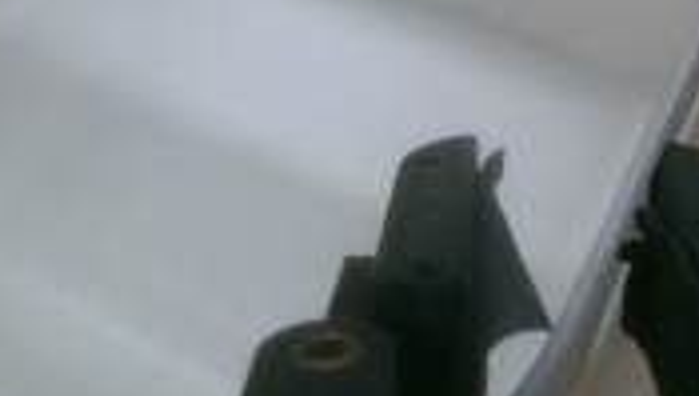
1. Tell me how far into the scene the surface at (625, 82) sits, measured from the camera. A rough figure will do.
26 centimeters
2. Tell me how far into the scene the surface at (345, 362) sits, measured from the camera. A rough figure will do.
7 centimeters
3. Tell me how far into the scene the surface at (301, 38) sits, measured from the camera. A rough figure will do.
29 centimeters
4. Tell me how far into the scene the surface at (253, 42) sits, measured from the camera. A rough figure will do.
29 centimeters
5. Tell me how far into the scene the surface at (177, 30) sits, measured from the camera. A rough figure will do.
30 centimeters
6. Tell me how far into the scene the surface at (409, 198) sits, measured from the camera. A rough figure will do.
9 centimeters
